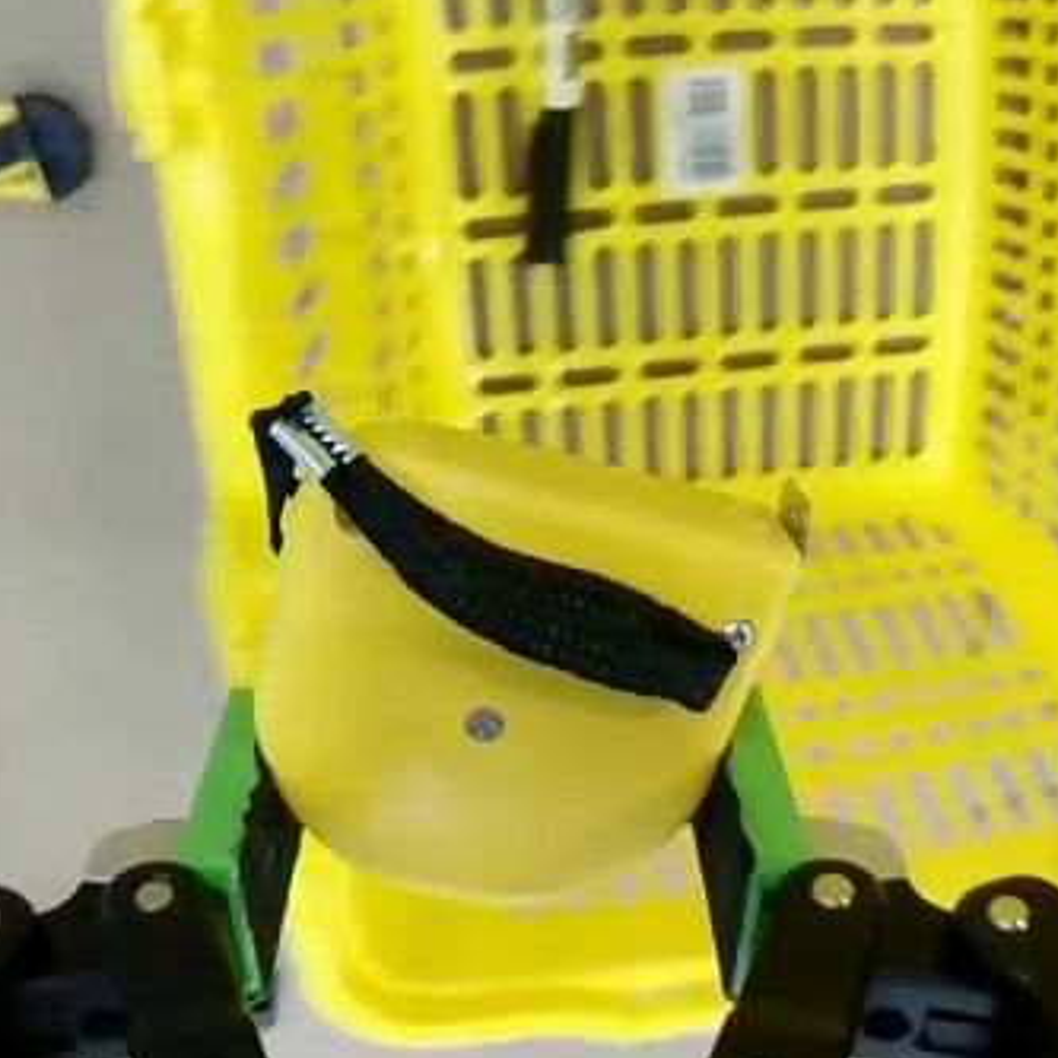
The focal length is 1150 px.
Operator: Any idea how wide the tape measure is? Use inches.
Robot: approximately 2.0 inches
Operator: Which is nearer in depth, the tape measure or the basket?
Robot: the tape measure
